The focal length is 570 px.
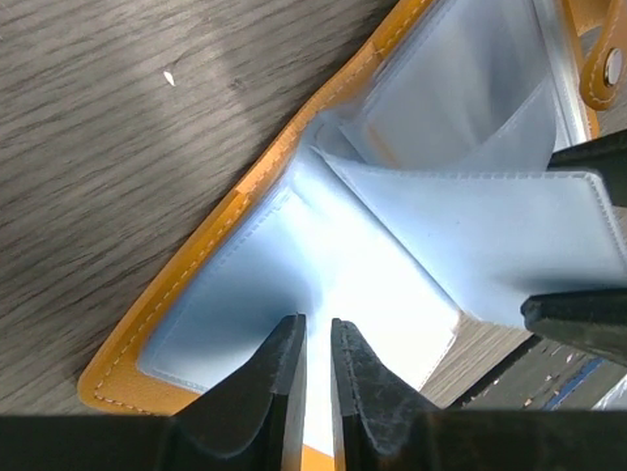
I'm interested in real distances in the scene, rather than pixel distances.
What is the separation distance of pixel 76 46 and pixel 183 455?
0.265 ft

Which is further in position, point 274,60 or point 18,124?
point 274,60

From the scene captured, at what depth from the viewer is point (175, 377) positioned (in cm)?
13.2

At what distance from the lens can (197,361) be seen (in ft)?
0.441

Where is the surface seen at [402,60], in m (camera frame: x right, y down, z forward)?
(0.020, -0.038, 0.125)

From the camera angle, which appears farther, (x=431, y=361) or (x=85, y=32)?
(x=431, y=361)

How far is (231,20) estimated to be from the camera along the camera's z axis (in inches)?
4.39

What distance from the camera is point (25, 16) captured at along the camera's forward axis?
0.091 metres

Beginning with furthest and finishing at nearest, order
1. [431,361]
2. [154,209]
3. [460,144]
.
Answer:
[431,361], [460,144], [154,209]

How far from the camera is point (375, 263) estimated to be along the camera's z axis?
15.7 cm

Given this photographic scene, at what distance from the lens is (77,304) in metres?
0.116

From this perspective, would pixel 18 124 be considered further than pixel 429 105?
No

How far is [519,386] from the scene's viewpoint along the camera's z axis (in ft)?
0.879

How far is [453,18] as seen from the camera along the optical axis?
5.08 inches

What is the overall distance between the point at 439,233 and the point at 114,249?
7.7 cm

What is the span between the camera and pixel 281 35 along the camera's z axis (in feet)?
0.390

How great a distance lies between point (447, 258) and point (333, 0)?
71 mm

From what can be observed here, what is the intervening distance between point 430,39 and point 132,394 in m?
0.104

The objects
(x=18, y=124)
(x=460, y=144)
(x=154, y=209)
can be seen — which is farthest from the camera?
(x=460, y=144)

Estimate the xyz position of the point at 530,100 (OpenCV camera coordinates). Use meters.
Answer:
(0.062, -0.038, 0.160)

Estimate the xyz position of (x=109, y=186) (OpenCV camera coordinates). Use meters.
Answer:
(-0.039, -0.009, 0.110)

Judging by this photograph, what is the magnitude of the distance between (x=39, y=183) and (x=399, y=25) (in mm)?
81

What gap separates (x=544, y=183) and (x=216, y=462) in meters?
0.085
